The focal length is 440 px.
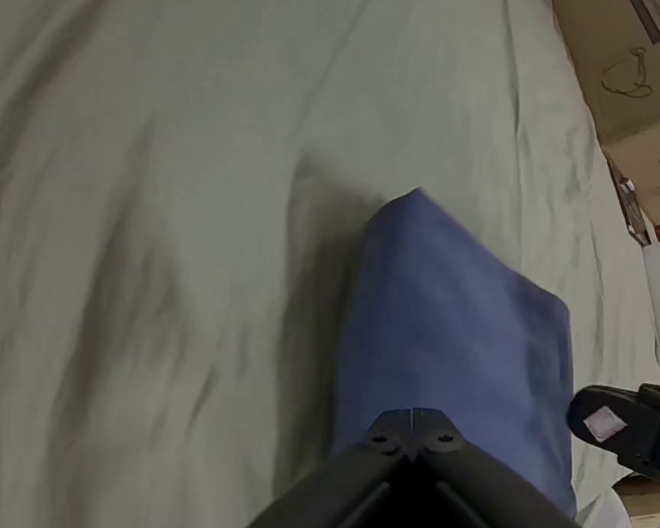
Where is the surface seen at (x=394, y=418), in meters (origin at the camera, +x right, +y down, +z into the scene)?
(0.015, 0.039, 0.105)

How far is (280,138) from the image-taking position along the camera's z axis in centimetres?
21.5

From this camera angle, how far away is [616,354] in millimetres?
474

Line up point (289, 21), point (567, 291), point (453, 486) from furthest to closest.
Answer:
point (567, 291)
point (289, 21)
point (453, 486)

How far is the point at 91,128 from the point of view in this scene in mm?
153

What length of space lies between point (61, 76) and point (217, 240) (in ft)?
0.314

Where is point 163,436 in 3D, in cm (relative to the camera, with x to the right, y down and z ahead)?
(-6.1, 6.1, 14.4)

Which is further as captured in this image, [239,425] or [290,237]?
[290,237]

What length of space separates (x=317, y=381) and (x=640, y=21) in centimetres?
104.4

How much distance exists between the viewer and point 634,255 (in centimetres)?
68.8

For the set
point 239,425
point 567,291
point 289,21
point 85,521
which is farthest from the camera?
point 567,291

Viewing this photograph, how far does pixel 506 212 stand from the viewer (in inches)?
13.98

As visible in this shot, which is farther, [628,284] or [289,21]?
[628,284]

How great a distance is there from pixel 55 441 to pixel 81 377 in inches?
0.93

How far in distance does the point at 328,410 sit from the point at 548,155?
439 millimetres

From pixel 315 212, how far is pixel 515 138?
11.95 inches

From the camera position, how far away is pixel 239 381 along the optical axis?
16.9 centimetres

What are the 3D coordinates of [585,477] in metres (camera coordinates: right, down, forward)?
(0.244, 0.222, 0.353)

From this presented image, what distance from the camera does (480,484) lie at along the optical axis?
7.2cm

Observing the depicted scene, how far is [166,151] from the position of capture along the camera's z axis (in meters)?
0.173

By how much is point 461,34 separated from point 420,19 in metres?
0.079

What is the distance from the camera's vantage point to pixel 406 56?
316mm

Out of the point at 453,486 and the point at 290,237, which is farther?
the point at 290,237
